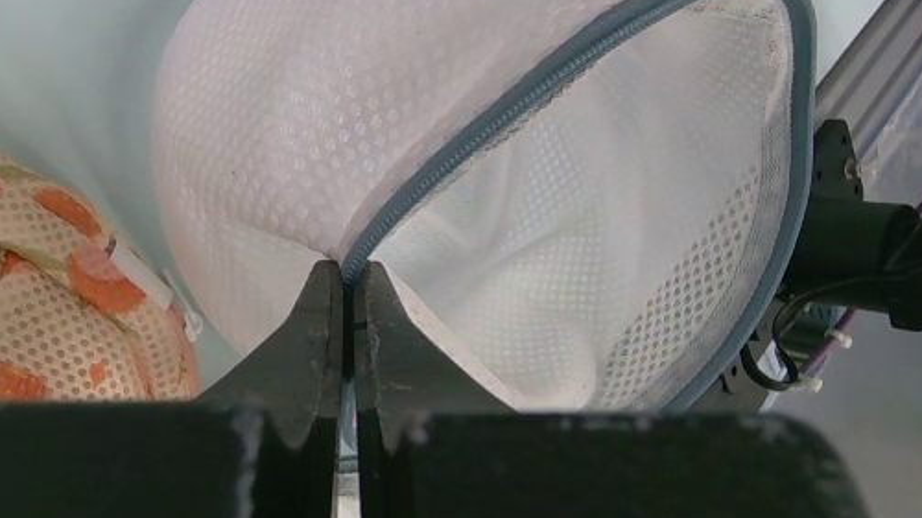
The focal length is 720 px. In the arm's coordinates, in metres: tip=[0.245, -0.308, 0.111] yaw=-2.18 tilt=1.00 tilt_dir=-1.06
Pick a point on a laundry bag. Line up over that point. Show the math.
Laundry bag: pixel (563, 139)
Going straight down, the gripper lands at: (293, 265)
Gap right in the picture: about 0.118 m
Gap up in the picture: about 0.034 m
Picture right, in the arm's axes = (cos(yaw), sin(yaw)) = (cos(-2.18), sin(-2.18)) = (-0.572, -0.820)
Picture up, in the arm's axes = (-sin(yaw), cos(yaw)) = (0.820, -0.572)
Move = gap right * picture right + gap up * picture up = 0.118 * (-0.572, -0.820) + 0.034 * (0.820, -0.572) = (-0.040, -0.116) m
Target = tip + move = (0.245, -0.308) + (-0.040, -0.116) = (0.205, -0.424) m
Distance to move = sqrt((-0.040)^2 + (-0.116)^2) = 0.123 m
Already lined up (within 0.02 m)? 0.123 >= 0.02, so no
